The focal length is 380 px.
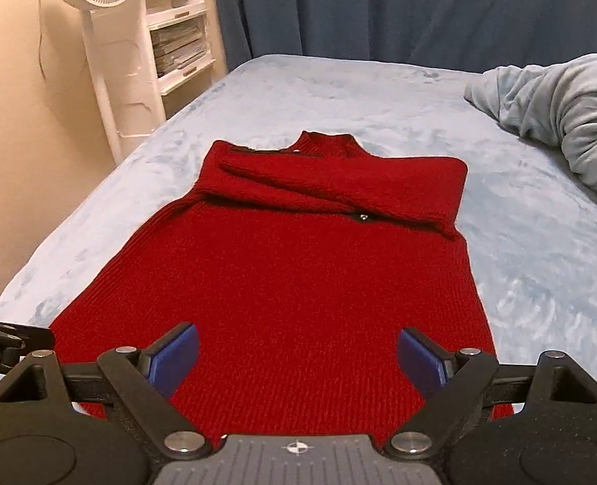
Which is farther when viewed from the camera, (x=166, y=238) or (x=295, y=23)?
(x=295, y=23)

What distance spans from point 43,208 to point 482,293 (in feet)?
4.005

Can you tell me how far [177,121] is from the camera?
3.205 ft

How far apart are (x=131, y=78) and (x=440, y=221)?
1133 mm

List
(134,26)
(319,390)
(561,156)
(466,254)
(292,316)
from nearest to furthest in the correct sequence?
1. (319,390)
2. (292,316)
3. (466,254)
4. (561,156)
5. (134,26)

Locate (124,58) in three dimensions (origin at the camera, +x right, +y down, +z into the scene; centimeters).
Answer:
(-58.9, -62.1, 111.0)

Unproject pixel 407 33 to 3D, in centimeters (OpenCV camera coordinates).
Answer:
(44.1, -84.8, 135.9)

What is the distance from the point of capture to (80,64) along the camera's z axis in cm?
108.9

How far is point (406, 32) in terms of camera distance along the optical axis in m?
1.355

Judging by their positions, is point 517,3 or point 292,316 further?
point 517,3

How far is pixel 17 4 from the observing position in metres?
0.731

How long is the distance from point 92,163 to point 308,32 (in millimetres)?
992

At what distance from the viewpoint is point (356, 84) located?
3.933ft

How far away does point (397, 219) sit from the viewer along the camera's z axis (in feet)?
1.889

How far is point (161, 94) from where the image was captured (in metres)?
1.219

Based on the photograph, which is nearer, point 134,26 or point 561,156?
point 561,156

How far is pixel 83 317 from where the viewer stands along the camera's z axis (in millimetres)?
426

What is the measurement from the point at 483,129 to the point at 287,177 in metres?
0.629

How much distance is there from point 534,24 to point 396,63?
619 millimetres

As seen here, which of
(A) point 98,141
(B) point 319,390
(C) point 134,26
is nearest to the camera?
(B) point 319,390

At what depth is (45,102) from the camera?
97.4 cm

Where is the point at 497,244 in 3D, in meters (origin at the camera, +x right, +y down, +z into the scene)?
(0.316, 0.003, 0.559)

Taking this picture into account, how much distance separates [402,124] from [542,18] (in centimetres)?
91.9
